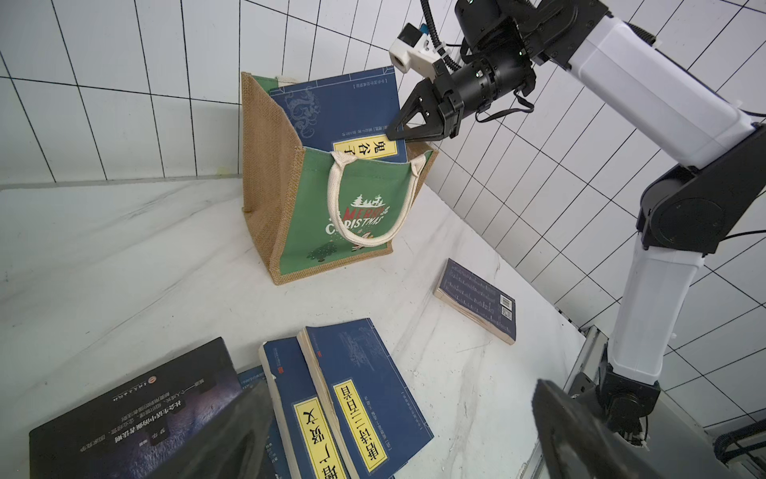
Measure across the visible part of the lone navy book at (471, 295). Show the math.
Real size ≈ 18.3 cm
Opposite edges: (441, 275), (515, 325)
Apparent size = √((515 − 441)² + (325 − 275)²) = 89 px
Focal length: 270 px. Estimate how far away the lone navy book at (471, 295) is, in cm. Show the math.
Distance from the camera = focal length × real size / apparent size = 270 × 18.3 / 89 = 55.5 cm
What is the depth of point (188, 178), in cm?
52.2
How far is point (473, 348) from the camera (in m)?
0.499
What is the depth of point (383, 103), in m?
0.365
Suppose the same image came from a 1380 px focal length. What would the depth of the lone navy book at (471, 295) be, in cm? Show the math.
Distance from the camera = focal length × real size / apparent size = 1380 × 18.3 / 89 = 283.8 cm
